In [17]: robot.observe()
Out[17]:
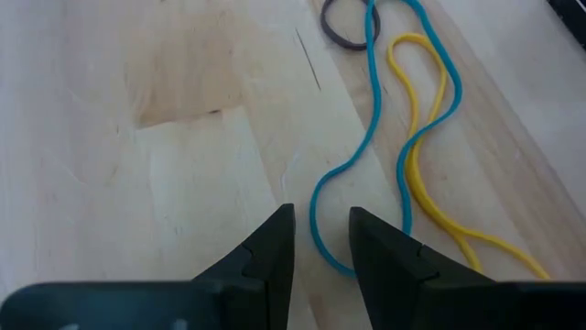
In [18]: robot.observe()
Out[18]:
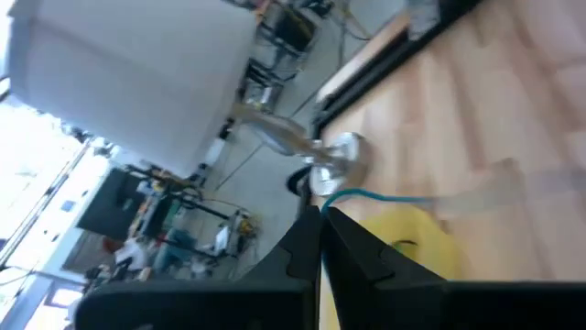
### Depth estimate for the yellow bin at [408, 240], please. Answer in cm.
approx. 34.3 cm

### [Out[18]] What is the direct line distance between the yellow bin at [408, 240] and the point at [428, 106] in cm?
approx. 20.4 cm

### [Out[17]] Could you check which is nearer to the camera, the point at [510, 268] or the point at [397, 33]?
the point at [510, 268]

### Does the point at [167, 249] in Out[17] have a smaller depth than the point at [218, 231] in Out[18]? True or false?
true

